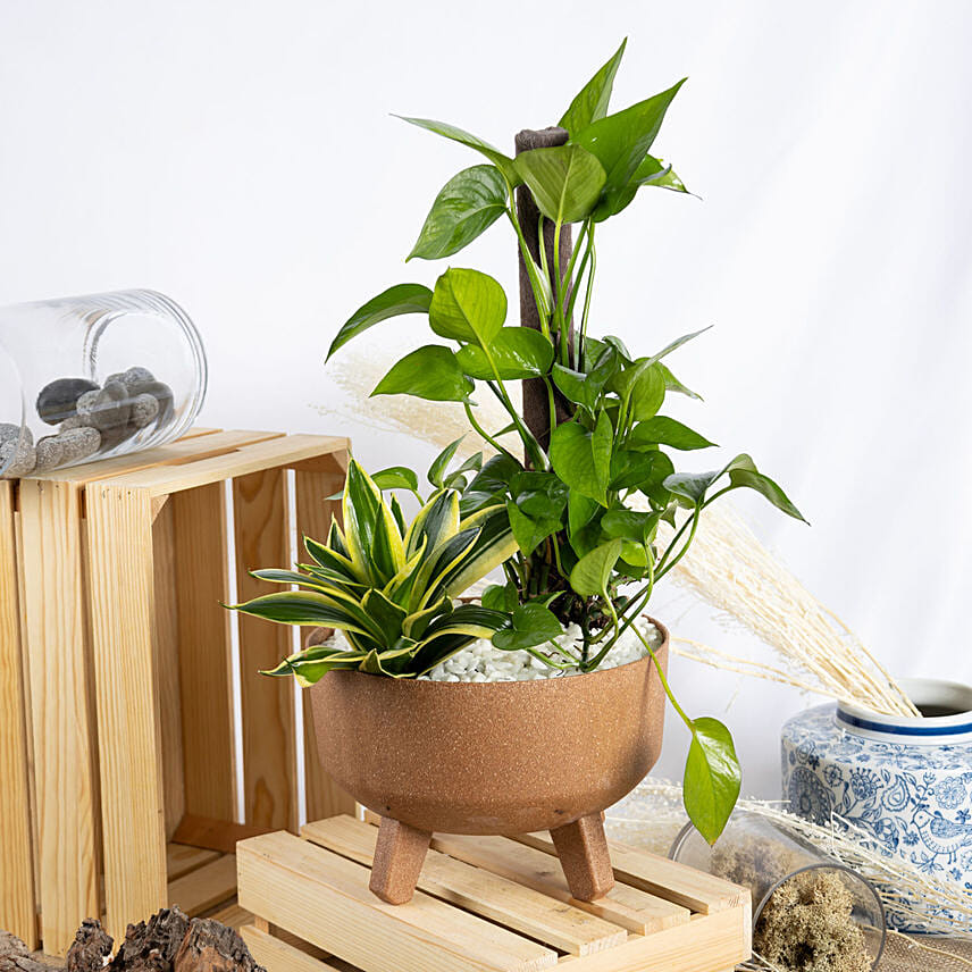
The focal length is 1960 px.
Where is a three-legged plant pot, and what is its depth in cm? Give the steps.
Position in the image: (491, 762)
Edges: (324, 765), (658, 755)
Apparent size = √((658 − 324)² + (765 − 755)²) = 334 px
Real size ≈ 22.7 cm
Distance from the camera = focal length × real size ÷ apparent size = 1960 × 22.7 ÷ 334 = 133.2 cm
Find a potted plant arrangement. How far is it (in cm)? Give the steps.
Position in the image: (517, 528)
Edges: (408, 896), (619, 51)
Apparent size = √((619 − 408)² + (896 − 51)²) = 871 px
Real size ≈ 59.2 cm
Distance from the camera = focal length × real size ÷ apparent size = 1960 × 59.2 ÷ 871 = 133.2 cm
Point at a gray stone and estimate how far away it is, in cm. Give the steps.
Position in the image: (61, 399)
Edges: (39, 415), (86, 379)
Apparent size = √((86 − 39)² + (415 − 379)²) = 59 px
Real size ≈ 5.1 cm
Distance from the camera = focal length × real size ÷ apparent size = 1960 × 5.1 ÷ 59 = 169.4 cm
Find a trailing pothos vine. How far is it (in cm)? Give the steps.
Position in the image: (586, 390)
Edges: (489, 145), (711, 838)
Apparent size = √((711 − 489)² + (838 − 145)²) = 728 px
Real size ≈ 49.0 cm
Distance from the camera = focal length × real size ÷ apparent size = 1960 × 49.0 ÷ 728 = 131.9 cm
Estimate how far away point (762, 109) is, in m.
2.083
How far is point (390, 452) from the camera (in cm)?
218.7
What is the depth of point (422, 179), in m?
2.179
